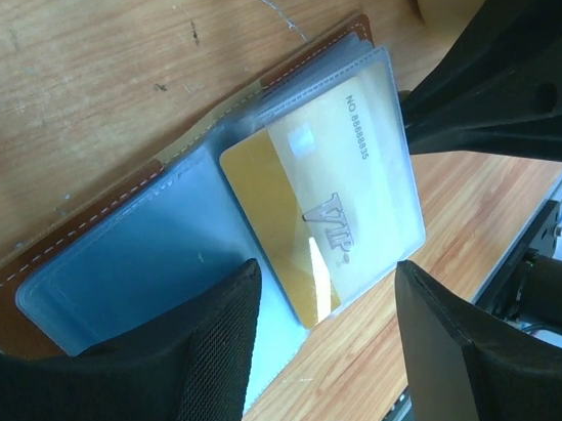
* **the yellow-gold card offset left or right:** 0.3 cm left.
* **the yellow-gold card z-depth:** 15.1 cm.
